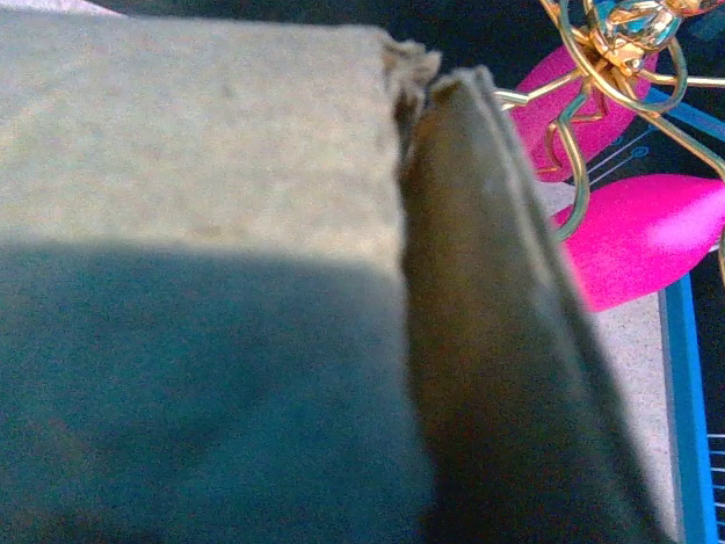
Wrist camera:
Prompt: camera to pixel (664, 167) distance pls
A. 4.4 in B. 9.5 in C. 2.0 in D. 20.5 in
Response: D

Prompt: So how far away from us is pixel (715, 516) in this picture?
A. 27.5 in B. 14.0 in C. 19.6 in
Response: C

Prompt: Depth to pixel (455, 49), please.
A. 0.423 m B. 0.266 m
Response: A

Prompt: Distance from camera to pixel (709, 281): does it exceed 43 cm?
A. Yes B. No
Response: A

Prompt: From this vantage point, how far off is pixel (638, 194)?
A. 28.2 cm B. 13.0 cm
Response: A

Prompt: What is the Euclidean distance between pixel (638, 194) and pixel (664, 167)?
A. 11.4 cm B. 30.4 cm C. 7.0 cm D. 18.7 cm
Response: B

